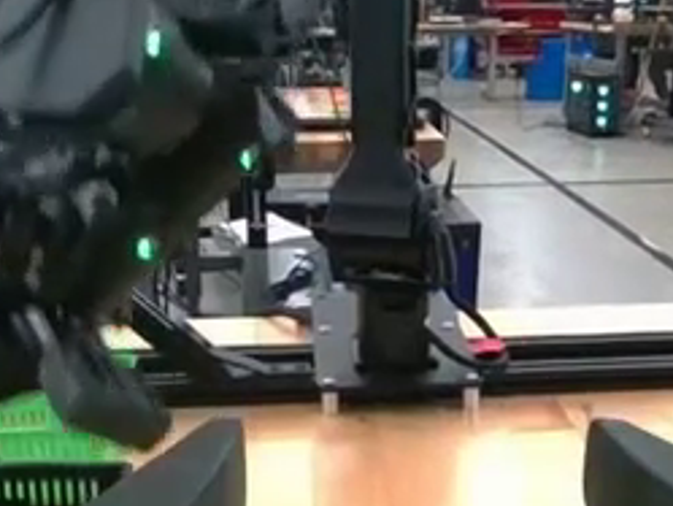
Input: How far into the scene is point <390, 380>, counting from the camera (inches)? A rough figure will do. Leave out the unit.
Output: 26
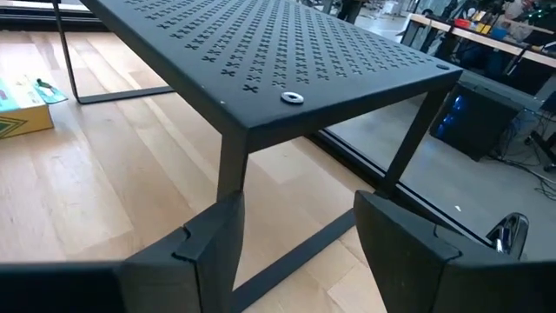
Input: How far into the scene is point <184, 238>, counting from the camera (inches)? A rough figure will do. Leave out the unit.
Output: 3
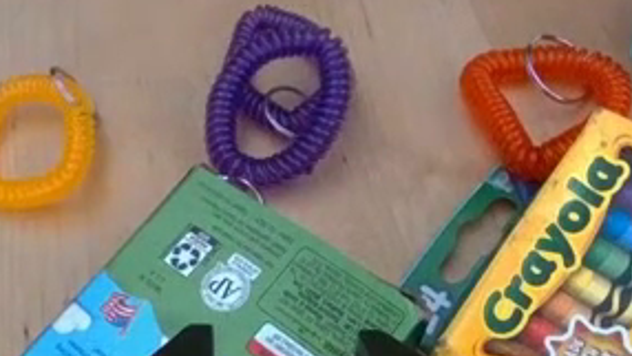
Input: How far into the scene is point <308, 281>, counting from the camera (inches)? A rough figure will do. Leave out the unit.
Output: 7
